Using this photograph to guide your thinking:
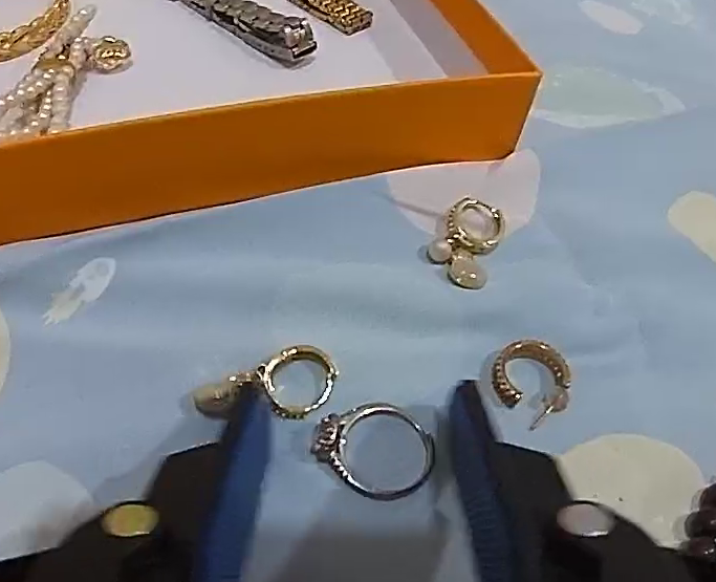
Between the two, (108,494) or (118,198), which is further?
(118,198)

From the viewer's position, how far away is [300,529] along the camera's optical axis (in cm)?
11.7

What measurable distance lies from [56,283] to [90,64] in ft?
0.291

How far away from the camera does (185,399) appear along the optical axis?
128 mm

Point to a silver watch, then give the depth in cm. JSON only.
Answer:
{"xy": [219, 5], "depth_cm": 20.5}

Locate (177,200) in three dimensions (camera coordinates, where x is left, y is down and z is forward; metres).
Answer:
(0.043, -0.021, 0.149)

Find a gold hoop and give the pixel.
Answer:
(528, 372)

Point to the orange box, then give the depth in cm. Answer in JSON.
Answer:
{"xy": [146, 168], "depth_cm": 13.8}

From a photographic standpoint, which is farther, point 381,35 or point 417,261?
point 381,35

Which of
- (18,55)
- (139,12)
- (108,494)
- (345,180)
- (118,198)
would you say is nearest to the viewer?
(108,494)

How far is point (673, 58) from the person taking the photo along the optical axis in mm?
240

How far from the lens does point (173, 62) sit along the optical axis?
0.193 m

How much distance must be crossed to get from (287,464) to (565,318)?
2.99 inches

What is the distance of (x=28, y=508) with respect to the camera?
110mm

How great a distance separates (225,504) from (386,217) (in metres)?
0.094

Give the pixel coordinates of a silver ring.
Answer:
(376, 451)

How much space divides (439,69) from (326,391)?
0.408 ft

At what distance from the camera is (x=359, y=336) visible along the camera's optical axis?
14.3cm

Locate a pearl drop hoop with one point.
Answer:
[465,236]

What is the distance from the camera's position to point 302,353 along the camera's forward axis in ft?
0.450

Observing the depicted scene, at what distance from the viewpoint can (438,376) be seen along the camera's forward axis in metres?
0.139

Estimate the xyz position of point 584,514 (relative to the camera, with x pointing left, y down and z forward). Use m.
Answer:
(-0.030, 0.031, 0.080)
